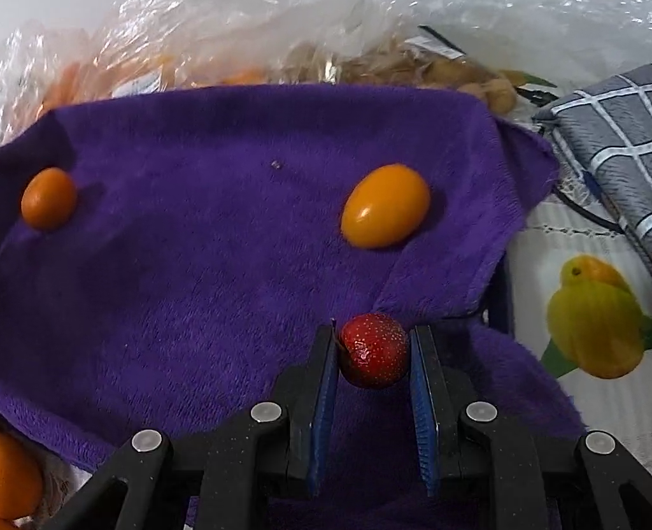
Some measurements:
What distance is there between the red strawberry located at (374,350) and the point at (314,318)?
4.7 centimeters
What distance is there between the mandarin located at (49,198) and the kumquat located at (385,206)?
19.6 centimeters
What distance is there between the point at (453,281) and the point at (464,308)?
1.2 centimeters
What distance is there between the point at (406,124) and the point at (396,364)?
13.9 centimeters
